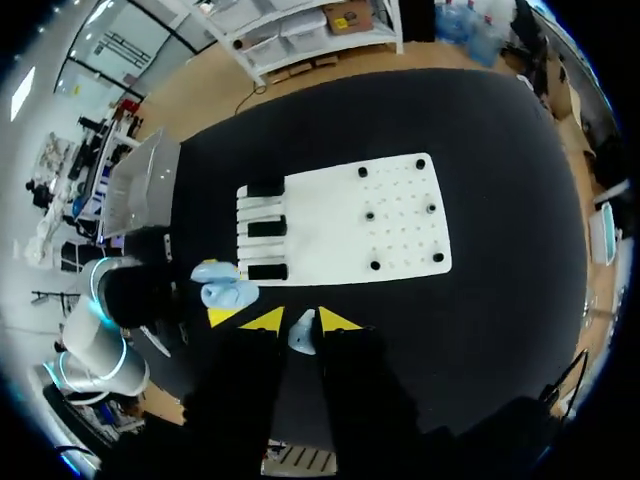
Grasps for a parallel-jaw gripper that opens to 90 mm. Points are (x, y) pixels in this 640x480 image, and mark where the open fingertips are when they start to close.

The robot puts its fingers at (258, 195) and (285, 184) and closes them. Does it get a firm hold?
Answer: No

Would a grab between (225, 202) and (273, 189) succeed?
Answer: No

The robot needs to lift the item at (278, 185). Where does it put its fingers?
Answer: [[245, 198], [300, 182]]

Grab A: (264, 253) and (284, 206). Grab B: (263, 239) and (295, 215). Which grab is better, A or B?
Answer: A

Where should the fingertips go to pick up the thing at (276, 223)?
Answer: [[273, 215], [274, 245]]

